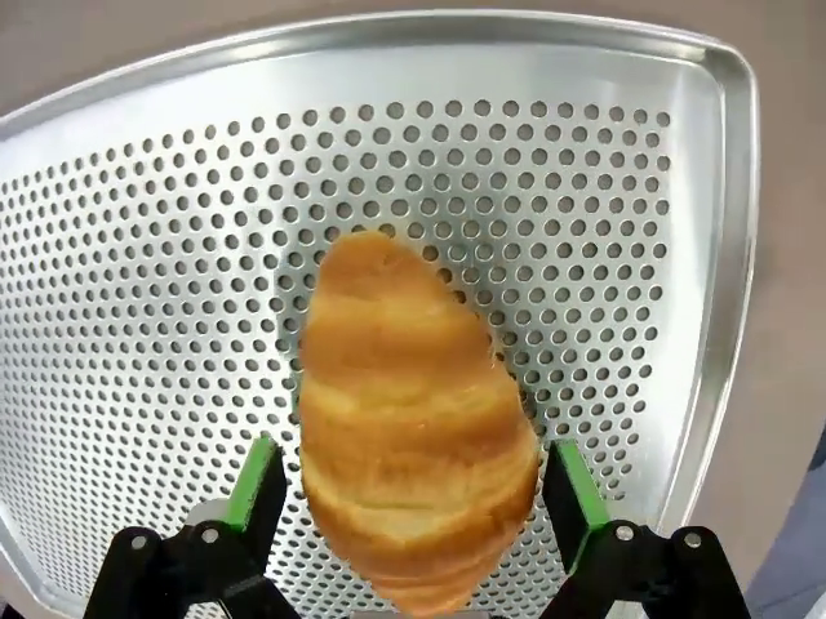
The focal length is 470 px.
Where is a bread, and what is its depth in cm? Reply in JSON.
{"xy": [413, 427], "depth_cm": 10.8}
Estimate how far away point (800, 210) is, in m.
0.127
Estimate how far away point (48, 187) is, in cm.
13.3
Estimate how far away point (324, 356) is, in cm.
11.5
